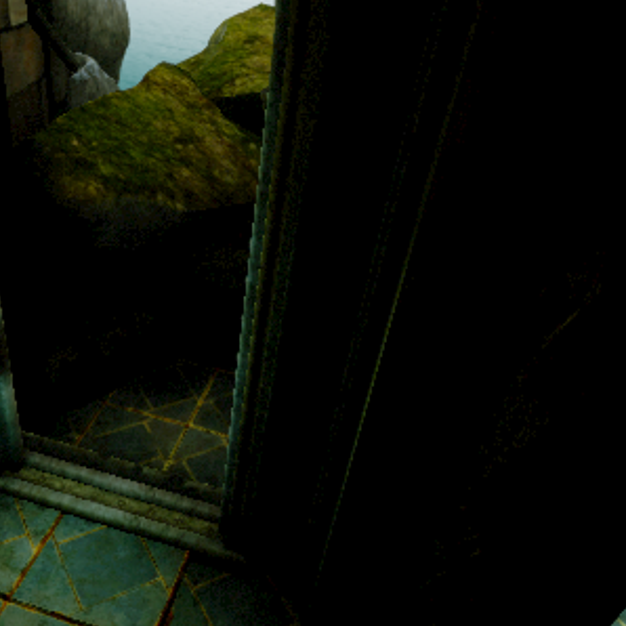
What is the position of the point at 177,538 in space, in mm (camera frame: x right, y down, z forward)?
(-1095, 1787, 5058)

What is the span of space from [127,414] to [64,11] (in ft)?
20.5

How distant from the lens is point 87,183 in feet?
22.9

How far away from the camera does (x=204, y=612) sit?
15.4 feet

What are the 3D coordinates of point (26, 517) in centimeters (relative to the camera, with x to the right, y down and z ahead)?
(-231, 164, 500)

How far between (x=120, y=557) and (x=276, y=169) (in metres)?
3.25

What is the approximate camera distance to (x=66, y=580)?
4.62 m

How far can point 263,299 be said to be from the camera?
3.79m

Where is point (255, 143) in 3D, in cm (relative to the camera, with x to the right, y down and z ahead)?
(-84, -218, 903)

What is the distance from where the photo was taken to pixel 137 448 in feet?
21.5

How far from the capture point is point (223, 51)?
9.96 metres

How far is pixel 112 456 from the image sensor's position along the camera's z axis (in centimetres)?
597

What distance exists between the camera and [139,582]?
15.5ft

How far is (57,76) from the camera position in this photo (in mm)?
7978

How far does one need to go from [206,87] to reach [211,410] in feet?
15.7

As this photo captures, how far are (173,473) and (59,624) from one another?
2104 mm

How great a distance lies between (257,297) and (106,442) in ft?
11.7
